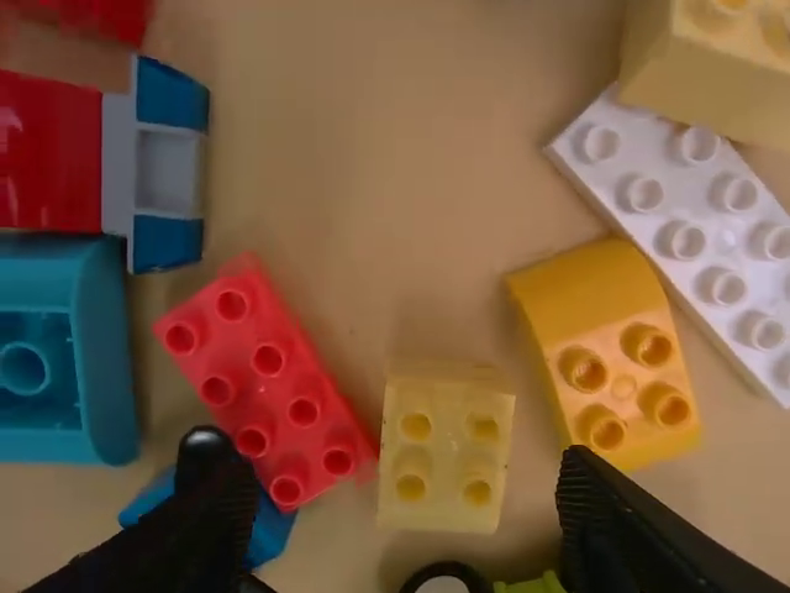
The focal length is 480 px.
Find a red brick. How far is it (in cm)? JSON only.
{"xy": [266, 384], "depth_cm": 12.8}
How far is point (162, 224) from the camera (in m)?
0.12
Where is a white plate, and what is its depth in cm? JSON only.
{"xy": [685, 227], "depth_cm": 12.0}
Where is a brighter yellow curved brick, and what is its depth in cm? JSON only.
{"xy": [607, 352], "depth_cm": 11.8}
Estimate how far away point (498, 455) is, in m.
0.12
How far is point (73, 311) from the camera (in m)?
0.11
